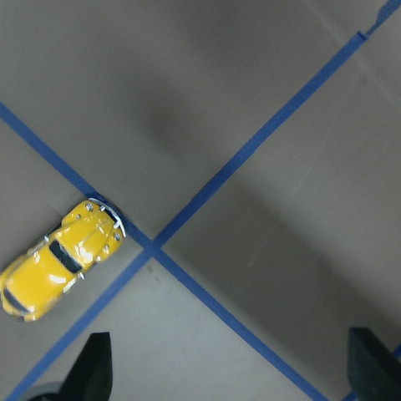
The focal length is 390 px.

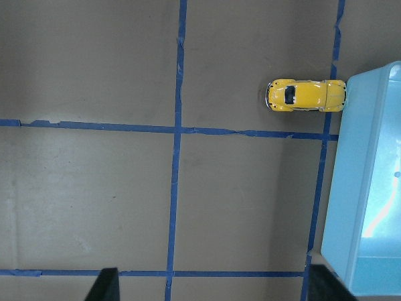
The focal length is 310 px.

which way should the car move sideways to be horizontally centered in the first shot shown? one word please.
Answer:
Right.
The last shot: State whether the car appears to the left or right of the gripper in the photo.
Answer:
Right.
